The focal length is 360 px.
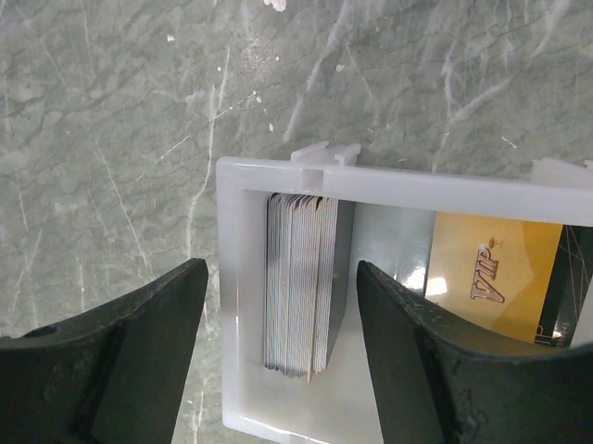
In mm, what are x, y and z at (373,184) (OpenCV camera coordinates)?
(24, -12, 112)

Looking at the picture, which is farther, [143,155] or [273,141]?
[143,155]

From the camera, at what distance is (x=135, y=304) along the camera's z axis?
94 millimetres

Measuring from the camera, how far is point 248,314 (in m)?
0.149

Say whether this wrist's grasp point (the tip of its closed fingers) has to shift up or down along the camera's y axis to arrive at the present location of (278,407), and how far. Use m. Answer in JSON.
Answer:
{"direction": "down", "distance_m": 0.063}

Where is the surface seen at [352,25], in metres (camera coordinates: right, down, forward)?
(0.027, -0.095, 0.172)

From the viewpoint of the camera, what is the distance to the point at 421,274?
0.642 feet

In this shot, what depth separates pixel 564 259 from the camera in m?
0.166

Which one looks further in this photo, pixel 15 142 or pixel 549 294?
pixel 15 142

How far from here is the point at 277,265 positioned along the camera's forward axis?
15.1 centimetres

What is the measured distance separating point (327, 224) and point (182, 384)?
0.252 feet

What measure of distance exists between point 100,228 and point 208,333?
0.105m

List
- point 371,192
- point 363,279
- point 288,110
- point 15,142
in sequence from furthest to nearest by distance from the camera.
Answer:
point 15,142 > point 288,110 > point 363,279 > point 371,192

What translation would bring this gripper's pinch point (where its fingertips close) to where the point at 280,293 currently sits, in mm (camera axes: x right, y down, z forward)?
(-8, 11, 5)

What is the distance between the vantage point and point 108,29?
0.681 ft

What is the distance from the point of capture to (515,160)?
0.168 metres

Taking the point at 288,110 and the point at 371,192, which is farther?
the point at 288,110

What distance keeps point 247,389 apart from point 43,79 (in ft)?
0.753

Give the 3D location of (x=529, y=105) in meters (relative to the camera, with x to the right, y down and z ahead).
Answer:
(0.105, -0.053, 0.160)

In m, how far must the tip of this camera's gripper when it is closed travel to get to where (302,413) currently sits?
0.067

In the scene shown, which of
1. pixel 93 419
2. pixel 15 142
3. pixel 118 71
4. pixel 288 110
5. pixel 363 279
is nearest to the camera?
pixel 93 419

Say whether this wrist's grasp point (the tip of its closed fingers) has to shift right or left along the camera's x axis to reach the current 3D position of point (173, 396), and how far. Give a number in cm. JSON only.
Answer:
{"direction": "left", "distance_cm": 3.9}

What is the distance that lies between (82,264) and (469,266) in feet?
0.855

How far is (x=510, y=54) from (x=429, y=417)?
15.8 centimetres

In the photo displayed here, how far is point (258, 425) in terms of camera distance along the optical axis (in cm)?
15.5

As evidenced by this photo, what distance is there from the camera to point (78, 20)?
212mm

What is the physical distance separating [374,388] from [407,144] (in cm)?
11.6
